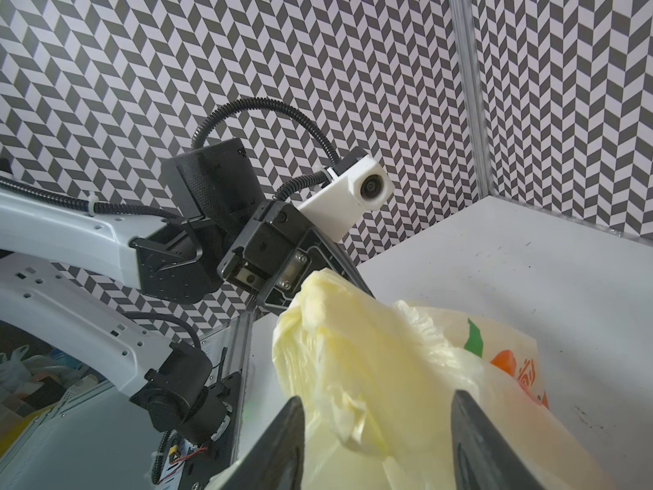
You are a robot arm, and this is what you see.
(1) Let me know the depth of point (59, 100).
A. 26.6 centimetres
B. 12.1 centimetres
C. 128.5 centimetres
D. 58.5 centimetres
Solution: D
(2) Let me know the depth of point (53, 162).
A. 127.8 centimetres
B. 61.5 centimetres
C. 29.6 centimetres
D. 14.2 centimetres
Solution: B
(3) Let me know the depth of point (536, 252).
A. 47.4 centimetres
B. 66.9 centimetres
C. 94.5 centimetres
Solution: A
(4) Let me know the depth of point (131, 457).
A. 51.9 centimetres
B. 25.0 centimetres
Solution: A
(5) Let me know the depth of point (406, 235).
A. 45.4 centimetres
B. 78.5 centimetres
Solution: B
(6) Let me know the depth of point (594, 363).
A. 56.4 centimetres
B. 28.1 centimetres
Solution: B
